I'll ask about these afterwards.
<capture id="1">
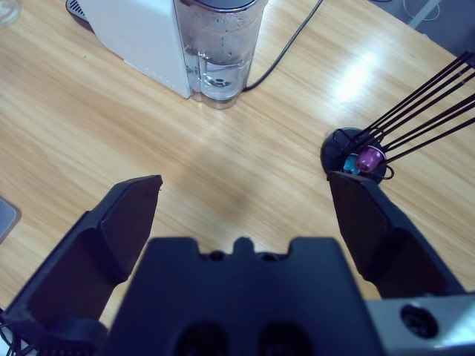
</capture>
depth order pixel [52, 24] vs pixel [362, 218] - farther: pixel [52, 24]
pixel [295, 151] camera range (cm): 35.9
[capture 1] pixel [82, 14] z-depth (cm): 34.3
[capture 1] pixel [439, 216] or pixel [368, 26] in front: pixel [439, 216]
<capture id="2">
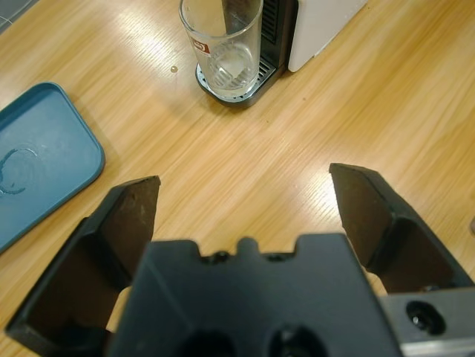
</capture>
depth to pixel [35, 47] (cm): 32.0
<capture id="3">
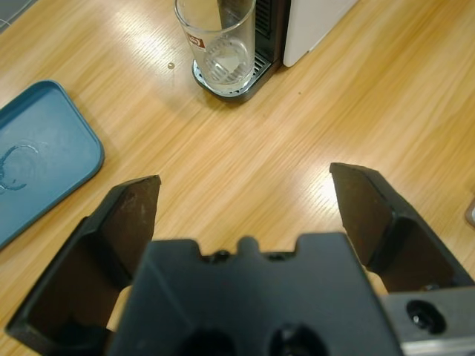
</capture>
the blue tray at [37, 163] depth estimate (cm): 28.4
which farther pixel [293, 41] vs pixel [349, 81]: pixel [349, 81]
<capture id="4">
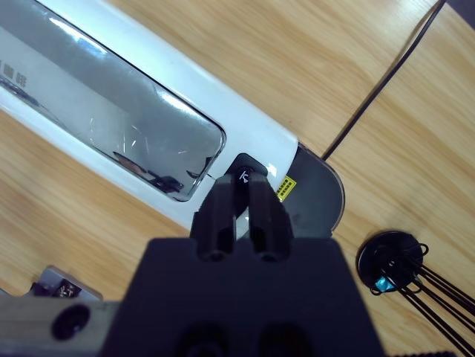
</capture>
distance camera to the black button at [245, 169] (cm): 12.2
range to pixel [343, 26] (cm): 30.5
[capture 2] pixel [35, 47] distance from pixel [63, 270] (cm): 44.1
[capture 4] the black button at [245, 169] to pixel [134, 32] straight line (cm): 10.4
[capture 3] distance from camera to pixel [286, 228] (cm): 25.4
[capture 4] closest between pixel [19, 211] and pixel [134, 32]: pixel [134, 32]
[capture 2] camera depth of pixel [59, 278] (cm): 6.1
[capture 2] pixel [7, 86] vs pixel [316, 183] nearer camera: pixel [316, 183]
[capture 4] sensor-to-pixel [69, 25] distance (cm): 11.3
